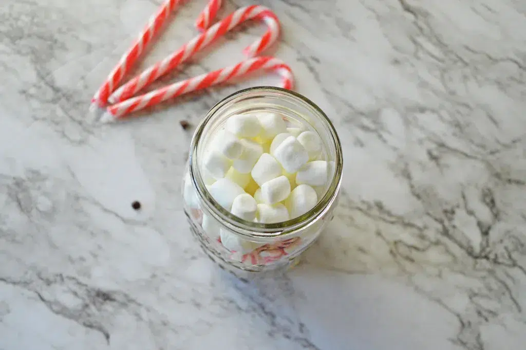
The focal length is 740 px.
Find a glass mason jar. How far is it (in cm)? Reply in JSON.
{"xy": [255, 234], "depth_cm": 38.0}
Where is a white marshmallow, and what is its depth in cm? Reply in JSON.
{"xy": [237, 242], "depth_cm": 39.7}
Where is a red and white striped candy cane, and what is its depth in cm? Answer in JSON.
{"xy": [200, 85], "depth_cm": 49.6}
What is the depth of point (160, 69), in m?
0.499
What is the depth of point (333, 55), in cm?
51.1
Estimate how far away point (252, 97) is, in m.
0.413
